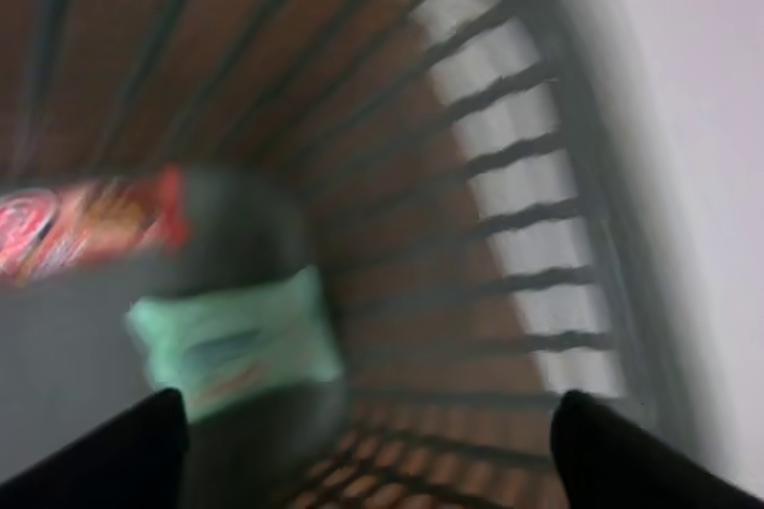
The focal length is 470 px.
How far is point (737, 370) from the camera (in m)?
0.486
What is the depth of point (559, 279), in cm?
25.5
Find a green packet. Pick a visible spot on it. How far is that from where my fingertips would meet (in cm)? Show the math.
Where the fingertips would meet: pixel (361, 415), depth ≈ 9.5 cm
Green packet: pixel (236, 343), depth ≈ 33.7 cm
Ahead = object depth - fingertip depth = 33.7 - 9.5 = 24.2 cm
Right of the fingertips ≈ -9.2 cm
Down from the fingertips ≈ 3.4 cm
Total distance = √(ahead² + right² + down²) = √(24.2² + (-9.2)² + 3.4²) = 26.1 cm
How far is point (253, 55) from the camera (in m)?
0.223
